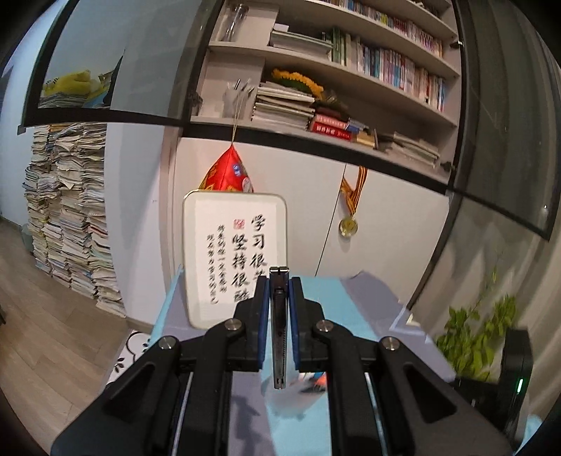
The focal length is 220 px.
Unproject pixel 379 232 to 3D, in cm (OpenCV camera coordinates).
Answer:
(35.8, 1.4, 72.7)

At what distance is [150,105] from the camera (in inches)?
17.43

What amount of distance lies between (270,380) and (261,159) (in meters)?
0.546

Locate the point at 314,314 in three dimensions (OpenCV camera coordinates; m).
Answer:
(0.014, 0.038, 0.089)

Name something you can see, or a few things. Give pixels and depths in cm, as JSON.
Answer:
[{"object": "cup", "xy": [290, 396], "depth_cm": 24.6}]

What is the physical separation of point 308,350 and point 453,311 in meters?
0.781

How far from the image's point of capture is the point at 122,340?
0.673 metres

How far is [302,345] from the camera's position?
0.072 metres

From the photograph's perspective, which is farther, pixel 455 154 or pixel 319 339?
pixel 455 154

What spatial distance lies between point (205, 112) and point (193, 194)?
44.0cm

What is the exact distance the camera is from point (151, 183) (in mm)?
538

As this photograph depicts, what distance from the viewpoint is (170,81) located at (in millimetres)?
426

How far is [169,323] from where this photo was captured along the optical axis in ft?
1.057

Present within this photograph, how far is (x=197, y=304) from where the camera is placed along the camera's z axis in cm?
33.2

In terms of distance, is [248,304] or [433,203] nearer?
[248,304]

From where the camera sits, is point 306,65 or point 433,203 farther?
point 433,203

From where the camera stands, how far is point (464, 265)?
0.670 meters

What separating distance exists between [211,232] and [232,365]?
303 millimetres
